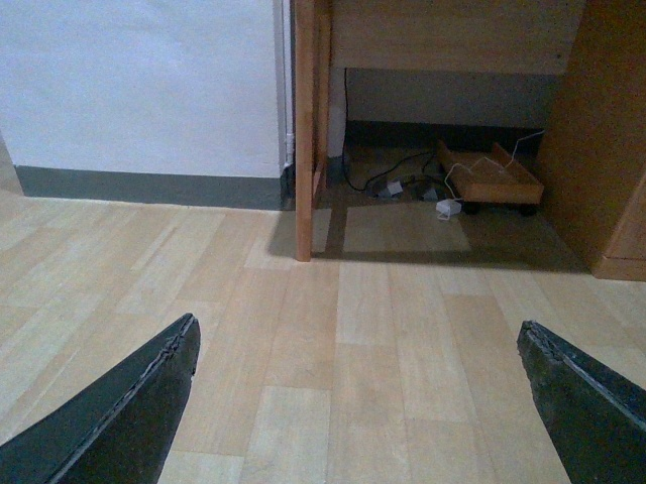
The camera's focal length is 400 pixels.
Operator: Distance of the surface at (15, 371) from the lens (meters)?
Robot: 0.731 m.
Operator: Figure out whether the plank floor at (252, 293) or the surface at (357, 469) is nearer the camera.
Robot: The surface at (357, 469).
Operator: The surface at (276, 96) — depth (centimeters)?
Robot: 105.2 cm.
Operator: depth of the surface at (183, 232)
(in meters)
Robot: 1.169 m.
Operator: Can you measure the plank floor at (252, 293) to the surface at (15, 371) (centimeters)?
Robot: 46.7 cm.
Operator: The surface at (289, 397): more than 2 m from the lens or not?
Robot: No.
